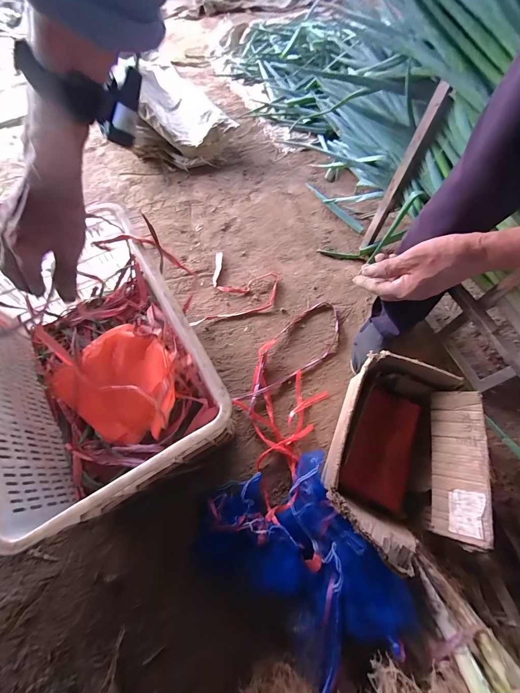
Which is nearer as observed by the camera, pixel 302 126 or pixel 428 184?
pixel 428 184

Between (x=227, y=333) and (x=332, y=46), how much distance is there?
53.45 inches

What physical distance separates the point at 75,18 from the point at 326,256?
88.9 cm

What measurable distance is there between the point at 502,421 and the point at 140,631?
3.257 ft

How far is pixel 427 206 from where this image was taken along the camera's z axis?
1.714 feet

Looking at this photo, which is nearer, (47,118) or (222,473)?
(47,118)

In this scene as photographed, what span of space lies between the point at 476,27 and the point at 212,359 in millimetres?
829

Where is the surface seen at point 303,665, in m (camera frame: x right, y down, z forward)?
(0.080, 0.575, 0.585)

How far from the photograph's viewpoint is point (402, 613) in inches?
22.61

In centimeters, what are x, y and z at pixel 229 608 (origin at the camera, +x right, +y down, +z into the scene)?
(-6.3, 54.9, 67.4)

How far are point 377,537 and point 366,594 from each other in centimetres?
11.5

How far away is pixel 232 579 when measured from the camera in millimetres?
690

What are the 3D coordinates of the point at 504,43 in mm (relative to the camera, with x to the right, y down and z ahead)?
(384, -476, 454)

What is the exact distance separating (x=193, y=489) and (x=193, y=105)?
1.500m

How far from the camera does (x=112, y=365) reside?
677mm

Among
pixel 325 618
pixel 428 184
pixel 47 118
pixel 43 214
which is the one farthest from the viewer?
pixel 428 184

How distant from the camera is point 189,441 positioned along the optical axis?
465 mm

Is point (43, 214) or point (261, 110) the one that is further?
point (261, 110)

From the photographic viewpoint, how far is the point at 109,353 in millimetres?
703

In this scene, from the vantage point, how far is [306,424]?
0.810 metres

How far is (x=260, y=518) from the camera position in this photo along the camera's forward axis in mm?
676

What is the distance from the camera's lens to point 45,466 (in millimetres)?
594

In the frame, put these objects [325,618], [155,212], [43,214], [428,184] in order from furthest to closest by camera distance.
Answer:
[155,212] → [428,184] → [325,618] → [43,214]
